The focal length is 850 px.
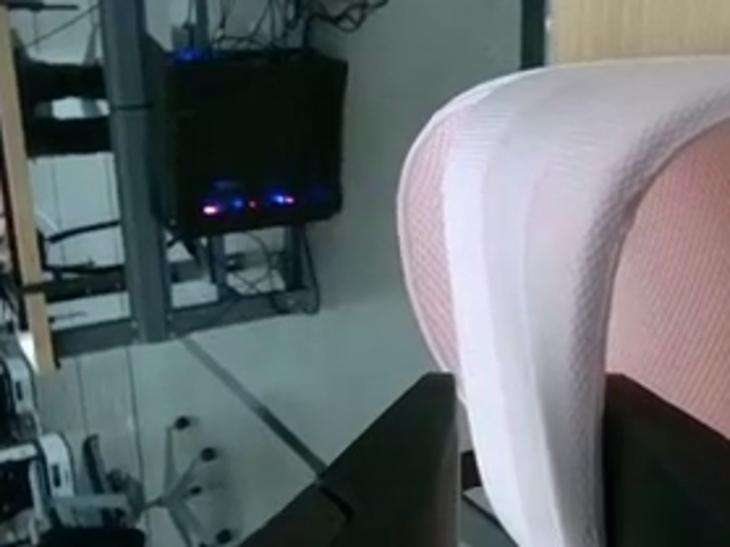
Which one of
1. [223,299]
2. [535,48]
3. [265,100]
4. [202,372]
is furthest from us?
[202,372]

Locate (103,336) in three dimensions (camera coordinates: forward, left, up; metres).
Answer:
(2.511, 0.747, -0.179)

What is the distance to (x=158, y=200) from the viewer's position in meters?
2.350

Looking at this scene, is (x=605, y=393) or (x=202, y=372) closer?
(x=605, y=393)

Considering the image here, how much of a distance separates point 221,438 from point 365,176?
199.3 centimetres

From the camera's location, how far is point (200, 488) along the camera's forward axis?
4.327 metres

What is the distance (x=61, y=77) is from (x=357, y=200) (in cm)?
85.8

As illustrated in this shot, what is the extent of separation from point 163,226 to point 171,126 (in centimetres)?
28.3

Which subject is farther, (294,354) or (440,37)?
(294,354)

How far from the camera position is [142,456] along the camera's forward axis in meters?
4.619

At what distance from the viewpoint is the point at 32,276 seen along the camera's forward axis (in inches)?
91.15

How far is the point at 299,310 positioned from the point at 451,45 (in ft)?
3.840

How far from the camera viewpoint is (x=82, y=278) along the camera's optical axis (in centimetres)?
249.6

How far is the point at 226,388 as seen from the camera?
147.42 inches

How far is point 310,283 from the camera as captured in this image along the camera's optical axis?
2778mm

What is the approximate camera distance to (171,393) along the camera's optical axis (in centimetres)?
450.2

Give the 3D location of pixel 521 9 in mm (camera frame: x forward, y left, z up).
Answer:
(1680, -319, 535)

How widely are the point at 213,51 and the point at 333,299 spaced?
0.848 meters

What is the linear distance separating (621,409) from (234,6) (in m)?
2.676

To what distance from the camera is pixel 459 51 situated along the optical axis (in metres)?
1.887

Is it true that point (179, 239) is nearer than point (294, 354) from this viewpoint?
Yes

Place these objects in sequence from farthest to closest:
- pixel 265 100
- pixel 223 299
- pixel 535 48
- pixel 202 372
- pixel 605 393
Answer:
pixel 202 372
pixel 223 299
pixel 265 100
pixel 535 48
pixel 605 393

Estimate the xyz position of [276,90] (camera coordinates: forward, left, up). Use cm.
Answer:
(230.2, 23.6, 49.5)
